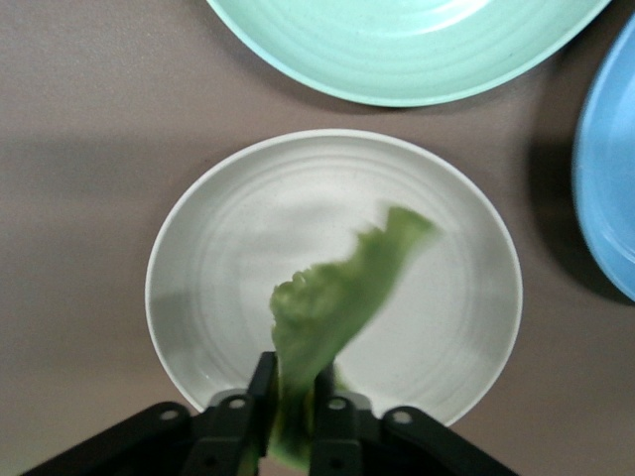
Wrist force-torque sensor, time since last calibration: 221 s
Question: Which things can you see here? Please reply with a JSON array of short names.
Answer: ["white plate", "mint-green plate", "blue plate", "lettuce leaf", "black gripper"]

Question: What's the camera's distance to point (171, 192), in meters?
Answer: Roughly 0.205 meters.

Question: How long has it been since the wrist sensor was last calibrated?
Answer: It has been 221 s since the last calibration.

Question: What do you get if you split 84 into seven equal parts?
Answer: 12 in each part

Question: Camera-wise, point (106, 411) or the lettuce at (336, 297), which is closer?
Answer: The lettuce at (336, 297).

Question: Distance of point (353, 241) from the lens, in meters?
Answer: Roughly 0.203 meters.

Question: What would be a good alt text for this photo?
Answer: A black gripper holds a green lettuce leaf over a white plate, with parts of two other plates nearby.

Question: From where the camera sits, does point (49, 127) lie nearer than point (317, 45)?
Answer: No.

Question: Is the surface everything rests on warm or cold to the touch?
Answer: Can't tell from a photo.

